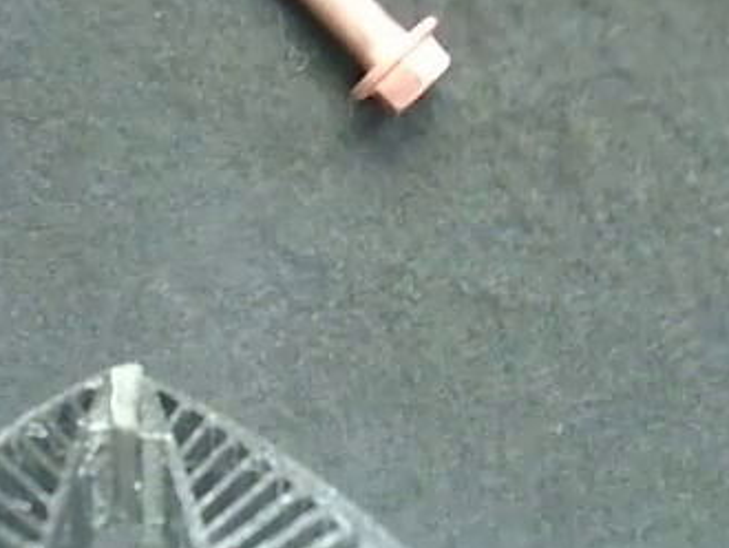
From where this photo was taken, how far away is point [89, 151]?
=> 0.178m
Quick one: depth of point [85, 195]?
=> 0.178m
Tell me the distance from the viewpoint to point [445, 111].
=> 0.192m
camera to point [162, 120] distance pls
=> 0.181m
